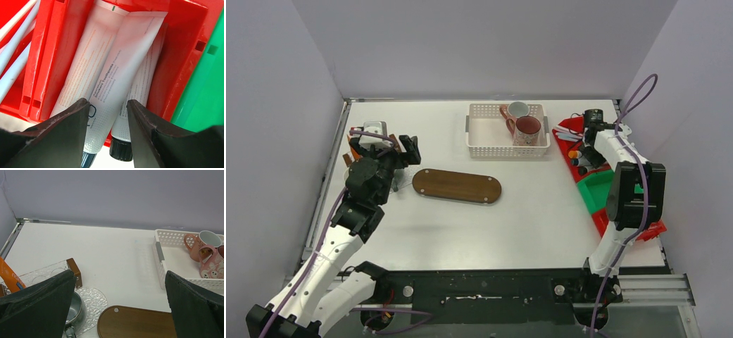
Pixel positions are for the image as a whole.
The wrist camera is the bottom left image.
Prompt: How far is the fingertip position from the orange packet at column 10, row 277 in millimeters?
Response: 284 millimetres.

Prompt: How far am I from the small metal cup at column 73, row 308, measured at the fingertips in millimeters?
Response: 294 millimetres.

